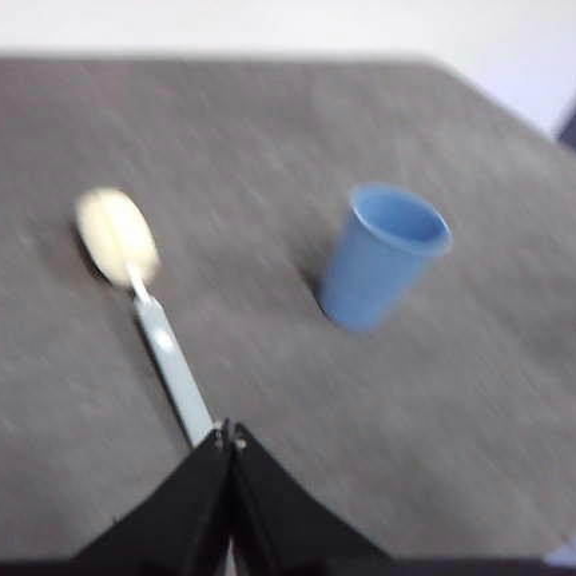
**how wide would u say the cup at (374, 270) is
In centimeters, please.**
approx. 6.8 centimeters

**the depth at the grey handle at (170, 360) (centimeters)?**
approx. 44.2 centimeters

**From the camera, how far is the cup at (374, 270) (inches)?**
approx. 18.5 inches

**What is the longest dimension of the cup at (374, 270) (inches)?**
approx. 4.7 inches

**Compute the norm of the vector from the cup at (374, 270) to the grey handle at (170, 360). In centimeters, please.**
approx. 17.2 centimeters

